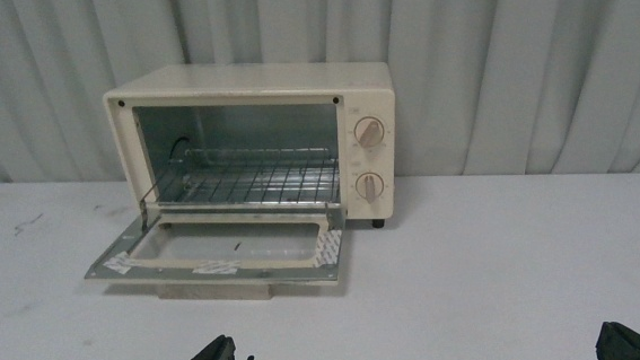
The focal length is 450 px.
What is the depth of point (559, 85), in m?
0.721
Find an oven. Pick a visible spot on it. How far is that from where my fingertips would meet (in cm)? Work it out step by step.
Where the fingertips would meet: at (397, 338), depth: about 10.0 cm
Oven: at (252, 161), depth: about 75.8 cm
Forward = object depth - fingertip depth = 75.8 - 10.0 = 65.8 cm
Right of the fingertips: about -19.2 cm
Down from the fingertips: about -15.1 cm
Distance = sqrt(forward^2 + right^2 + down^2) = sqrt(65.8^2 + (-19.2)^2 + (-15.1)^2) = 70.2 cm
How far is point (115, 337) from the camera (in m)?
0.467
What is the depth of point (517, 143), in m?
0.756
